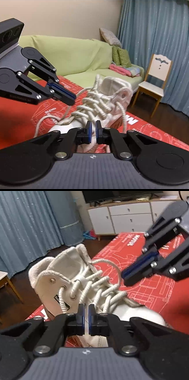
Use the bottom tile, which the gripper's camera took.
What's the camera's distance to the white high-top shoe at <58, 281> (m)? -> ~0.182 meters
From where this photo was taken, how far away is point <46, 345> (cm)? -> ~6.4 centimeters
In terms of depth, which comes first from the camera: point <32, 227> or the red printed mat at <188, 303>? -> the red printed mat at <188, 303>
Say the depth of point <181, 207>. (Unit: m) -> ~0.161 meters
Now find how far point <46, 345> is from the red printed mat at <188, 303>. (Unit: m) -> ~0.271 meters
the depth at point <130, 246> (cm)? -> ~47.3 centimeters
